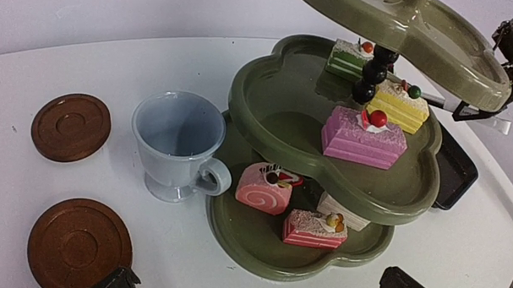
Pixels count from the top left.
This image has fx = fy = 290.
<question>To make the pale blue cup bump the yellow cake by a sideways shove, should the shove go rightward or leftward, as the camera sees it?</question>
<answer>Rightward.</answer>
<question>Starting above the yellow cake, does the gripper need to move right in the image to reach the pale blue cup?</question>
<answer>No.</answer>
